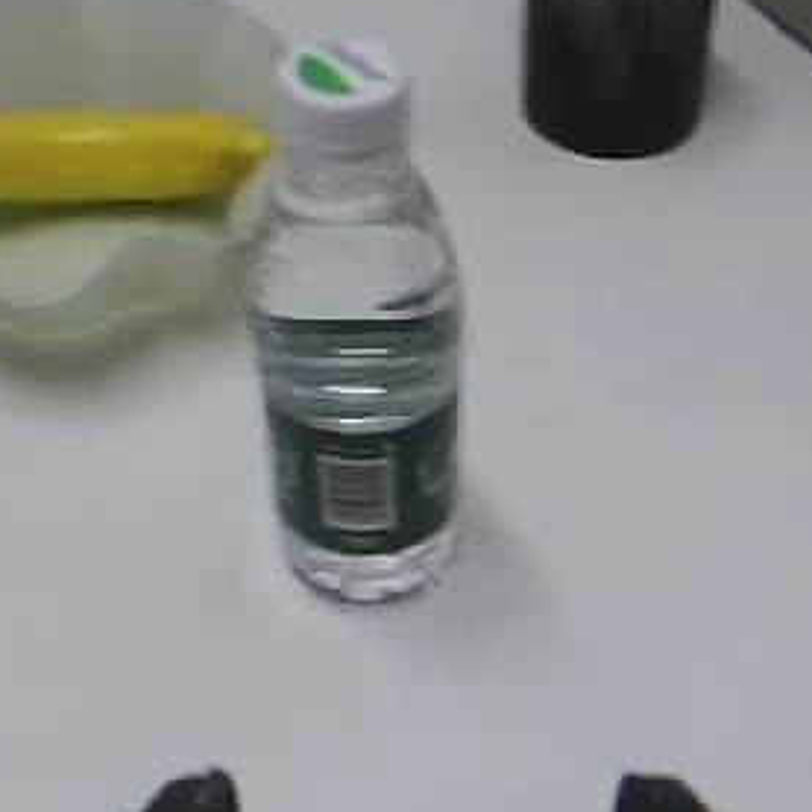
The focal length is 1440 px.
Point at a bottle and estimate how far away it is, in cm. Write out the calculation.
Location: (362, 370)
Endpoints: (250, 322), (461, 322)
Apparent size = 461 - 250 = 211 px
Actual size ≈ 5.6 cm
Distance from the camera = focal length · actual size / apparent size = 1440 · 5.6 / 211 = 38.2 cm
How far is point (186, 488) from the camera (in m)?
0.479
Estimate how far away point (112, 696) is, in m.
0.423
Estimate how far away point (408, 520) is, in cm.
41.9
